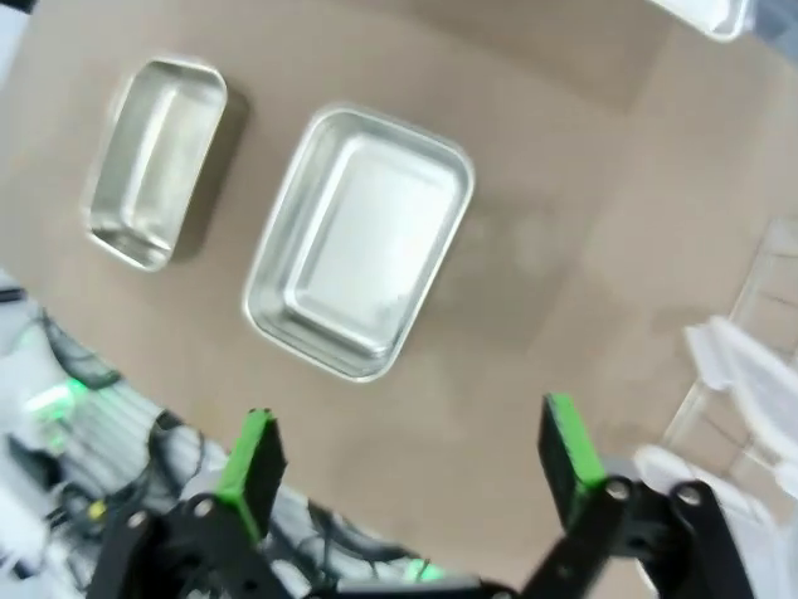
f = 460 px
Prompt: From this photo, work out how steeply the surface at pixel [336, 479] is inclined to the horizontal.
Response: around 0 degrees

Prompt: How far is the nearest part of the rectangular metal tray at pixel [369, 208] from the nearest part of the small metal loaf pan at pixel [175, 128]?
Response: around 3 in

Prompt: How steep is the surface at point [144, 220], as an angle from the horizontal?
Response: around 1 degree

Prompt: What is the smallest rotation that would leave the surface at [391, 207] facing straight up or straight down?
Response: around 0 degrees

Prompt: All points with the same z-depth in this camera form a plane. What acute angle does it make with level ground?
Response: around 13 degrees

